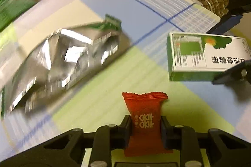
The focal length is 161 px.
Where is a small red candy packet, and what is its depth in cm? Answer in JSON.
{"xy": [144, 113], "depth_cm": 14.4}
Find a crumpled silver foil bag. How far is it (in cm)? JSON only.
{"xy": [62, 55], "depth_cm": 16.5}
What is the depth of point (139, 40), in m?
0.221
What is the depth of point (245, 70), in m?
0.138
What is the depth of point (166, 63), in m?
0.205
